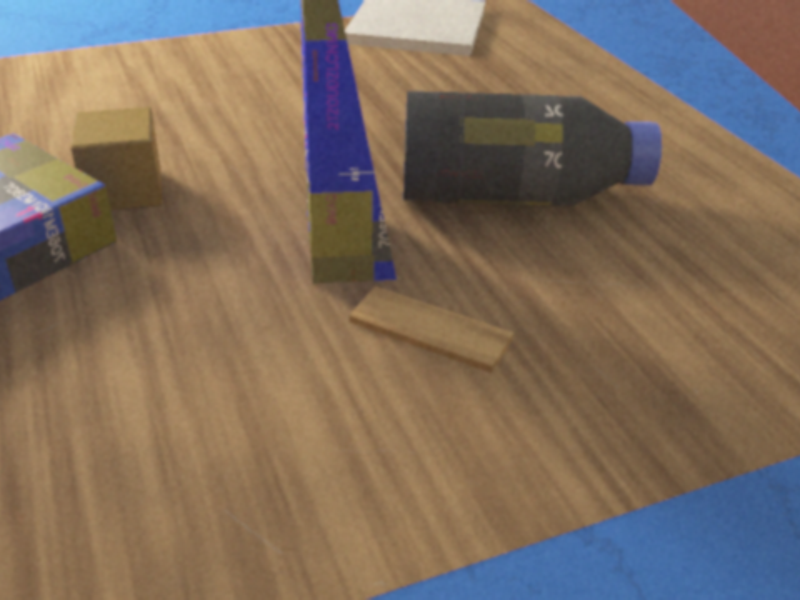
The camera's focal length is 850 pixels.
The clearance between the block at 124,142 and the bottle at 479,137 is 11.6 cm.
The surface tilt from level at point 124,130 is 0 degrees.
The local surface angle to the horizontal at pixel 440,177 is 85 degrees.
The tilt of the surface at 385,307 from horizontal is 0 degrees.
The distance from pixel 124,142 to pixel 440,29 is 27.5 cm.
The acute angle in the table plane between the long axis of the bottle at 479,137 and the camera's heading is 89 degrees.
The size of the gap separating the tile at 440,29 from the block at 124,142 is 19.7 cm.
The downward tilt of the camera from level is 38 degrees.
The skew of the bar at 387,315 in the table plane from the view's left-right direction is 27 degrees.
